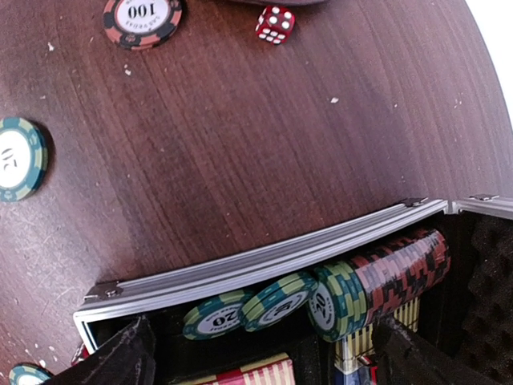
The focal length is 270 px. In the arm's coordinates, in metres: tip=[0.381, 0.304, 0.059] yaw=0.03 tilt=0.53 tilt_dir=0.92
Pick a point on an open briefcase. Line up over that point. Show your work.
Open briefcase: at (264, 258)
Where the gripper would land: (253, 320)
Error right in the image: about 0.010 m
Error up in the image: about 0.025 m
Image right, in the arm's axes = (cos(yaw), sin(yaw)) = (cos(0.03), sin(0.03)) = (1.000, 0.030)
Image up, in the arm's axes = (-sin(yaw), cos(yaw)) = (-0.030, 1.000)
Move = error right * image right + error up * image up = 0.010 * (1.000, 0.030) + 0.025 * (-0.030, 1.000) = (0.009, 0.025) m
Target = tip + move = (0.381, 0.304) + (0.009, 0.025) = (0.390, 0.329) m
Length of the move = sqrt(0.009^2 + 0.025^2) = 0.027 m
Lined up before moving (within 0.02 m)? 0.027 >= 0.02, so no
